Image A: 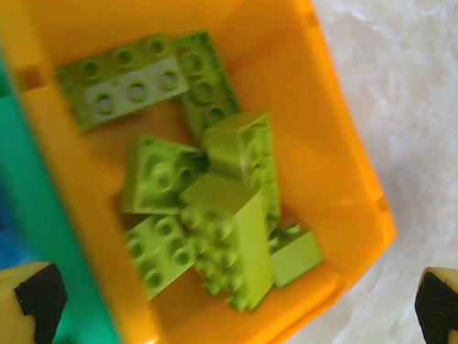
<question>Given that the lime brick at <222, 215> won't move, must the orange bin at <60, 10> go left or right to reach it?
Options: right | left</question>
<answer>right</answer>
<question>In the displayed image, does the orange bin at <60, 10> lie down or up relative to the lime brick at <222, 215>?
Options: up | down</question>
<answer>up</answer>
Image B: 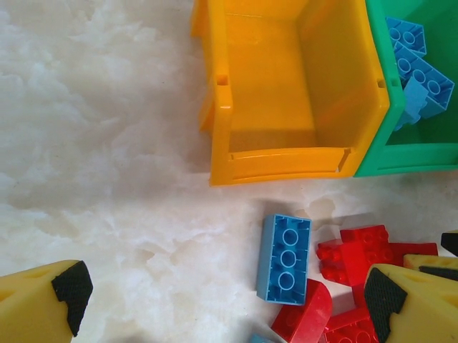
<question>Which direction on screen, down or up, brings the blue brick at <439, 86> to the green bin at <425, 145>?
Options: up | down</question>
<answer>down</answer>
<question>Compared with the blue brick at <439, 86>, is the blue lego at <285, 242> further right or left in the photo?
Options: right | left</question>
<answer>left</answer>
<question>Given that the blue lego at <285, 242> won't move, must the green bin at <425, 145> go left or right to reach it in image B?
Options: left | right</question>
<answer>left</answer>
